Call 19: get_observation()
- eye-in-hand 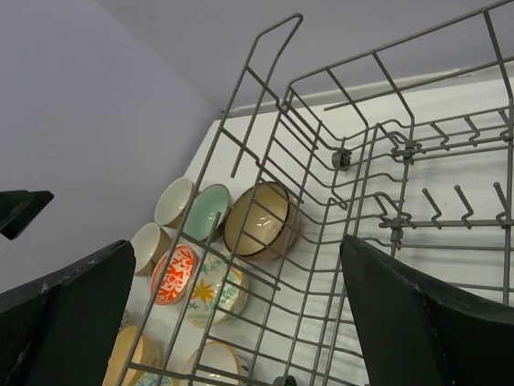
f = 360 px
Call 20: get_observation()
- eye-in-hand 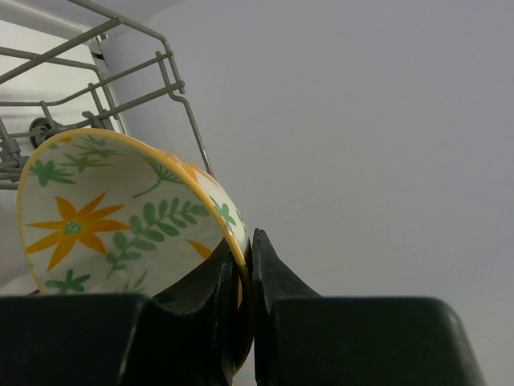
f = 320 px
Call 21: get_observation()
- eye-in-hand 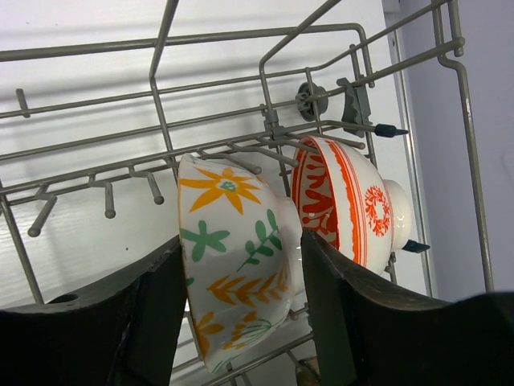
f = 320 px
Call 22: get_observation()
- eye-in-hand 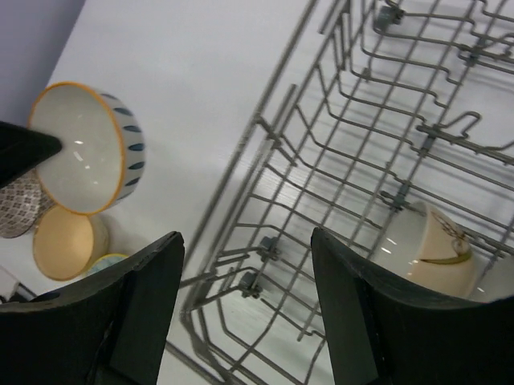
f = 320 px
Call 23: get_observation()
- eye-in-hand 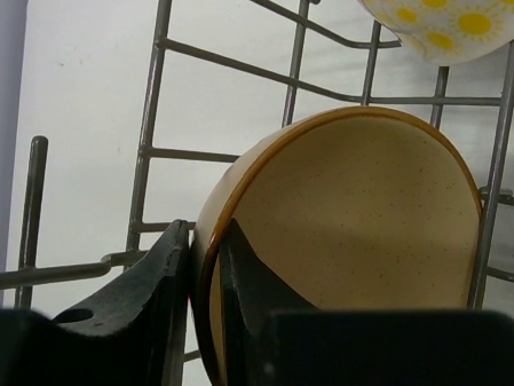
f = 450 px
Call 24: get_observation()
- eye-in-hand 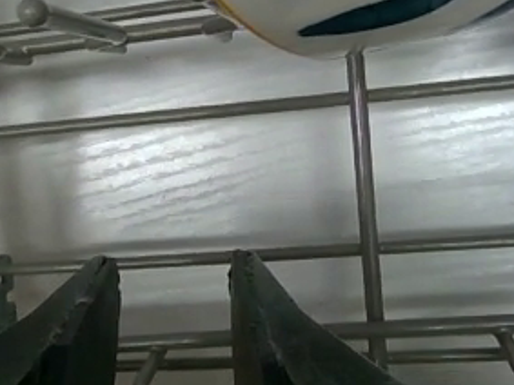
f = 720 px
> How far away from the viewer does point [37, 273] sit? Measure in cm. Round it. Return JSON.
{"result_cm": 22}
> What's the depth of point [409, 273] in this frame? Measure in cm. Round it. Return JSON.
{"result_cm": 21}
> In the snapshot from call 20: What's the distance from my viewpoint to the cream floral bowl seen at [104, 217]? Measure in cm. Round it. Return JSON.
{"result_cm": 16}
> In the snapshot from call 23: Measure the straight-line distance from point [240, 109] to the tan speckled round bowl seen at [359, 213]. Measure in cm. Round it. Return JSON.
{"result_cm": 19}
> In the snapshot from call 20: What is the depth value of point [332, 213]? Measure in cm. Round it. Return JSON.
{"result_cm": 45}
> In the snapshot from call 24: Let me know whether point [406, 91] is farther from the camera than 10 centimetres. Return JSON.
{"result": true}
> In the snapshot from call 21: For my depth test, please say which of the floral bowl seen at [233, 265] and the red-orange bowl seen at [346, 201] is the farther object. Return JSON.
{"result": "red-orange bowl"}
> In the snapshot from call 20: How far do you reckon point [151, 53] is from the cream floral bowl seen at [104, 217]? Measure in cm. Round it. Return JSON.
{"result_cm": 37}
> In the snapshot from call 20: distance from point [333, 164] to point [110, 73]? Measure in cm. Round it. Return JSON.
{"result_cm": 35}
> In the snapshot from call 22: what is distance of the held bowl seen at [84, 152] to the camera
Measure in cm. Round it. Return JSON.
{"result_cm": 31}
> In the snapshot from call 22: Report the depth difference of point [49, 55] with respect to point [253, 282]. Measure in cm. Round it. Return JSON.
{"result_cm": 19}
